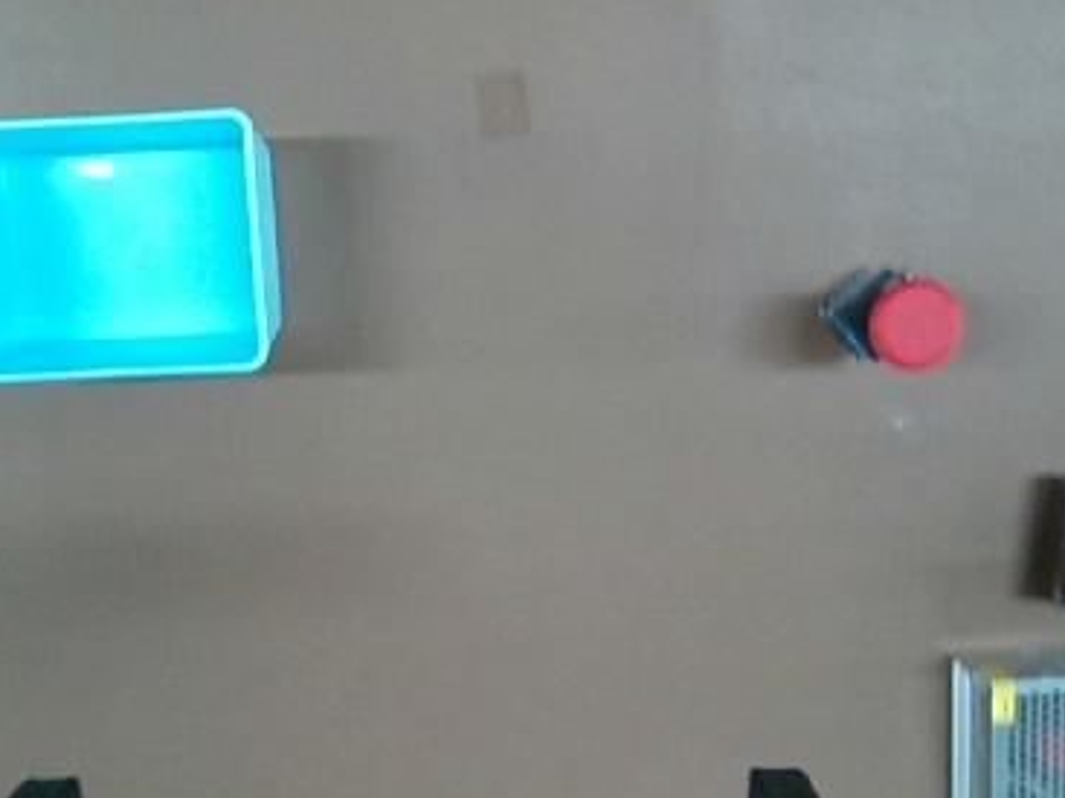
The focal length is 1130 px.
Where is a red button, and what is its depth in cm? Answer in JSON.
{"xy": [921, 311], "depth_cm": 46.2}
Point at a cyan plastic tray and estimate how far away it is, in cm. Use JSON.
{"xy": [88, 245], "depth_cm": 53.5}
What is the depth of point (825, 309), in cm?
53.1
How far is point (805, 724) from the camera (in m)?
0.568
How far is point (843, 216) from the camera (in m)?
0.532
